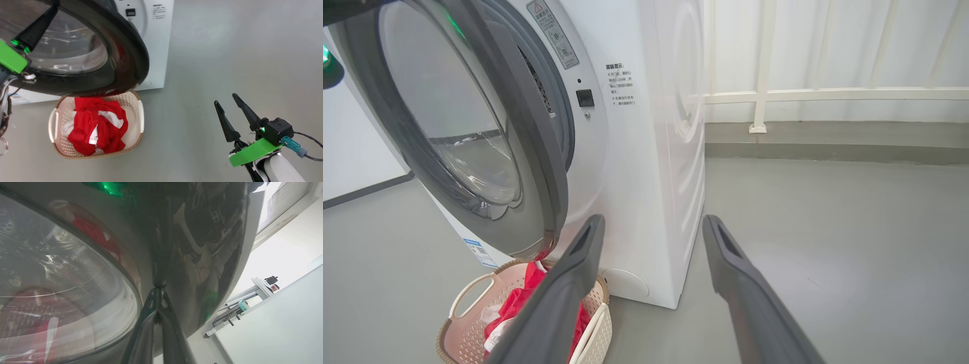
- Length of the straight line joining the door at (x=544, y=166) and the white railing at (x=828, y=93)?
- 1.279 m
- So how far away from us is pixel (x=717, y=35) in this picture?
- 1.118 m
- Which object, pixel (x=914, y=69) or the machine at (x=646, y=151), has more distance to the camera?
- pixel (x=914, y=69)
